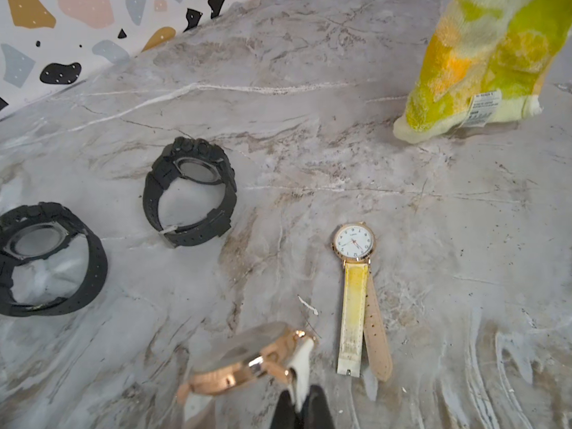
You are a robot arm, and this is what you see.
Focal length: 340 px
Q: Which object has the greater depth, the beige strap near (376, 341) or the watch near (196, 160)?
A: watch
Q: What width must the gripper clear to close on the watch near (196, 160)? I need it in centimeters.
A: 7.5
